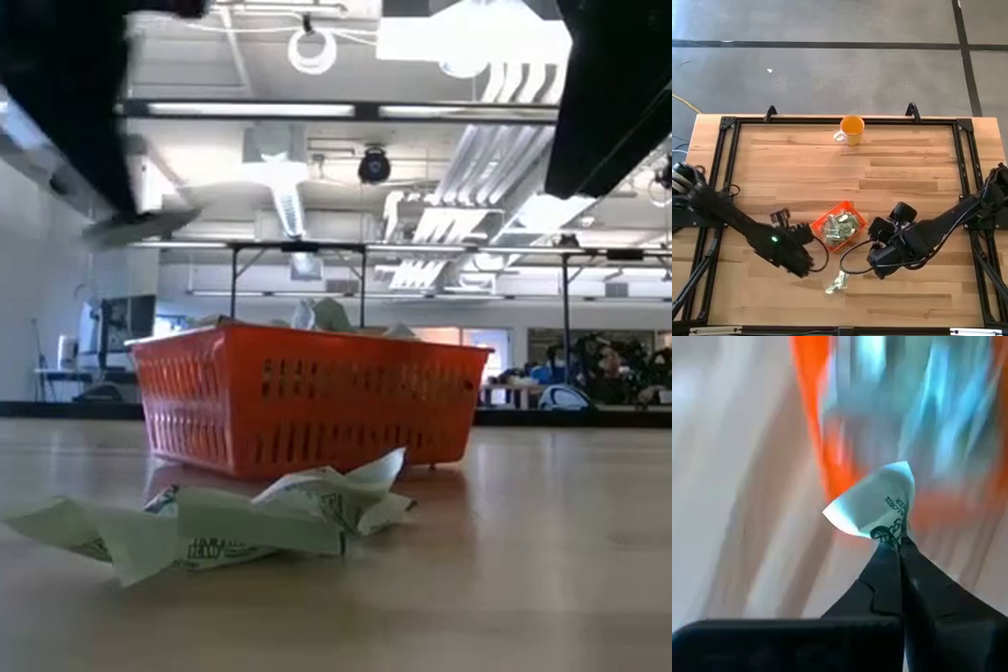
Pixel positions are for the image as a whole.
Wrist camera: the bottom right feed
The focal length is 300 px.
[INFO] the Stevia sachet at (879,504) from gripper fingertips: 22 millimetres
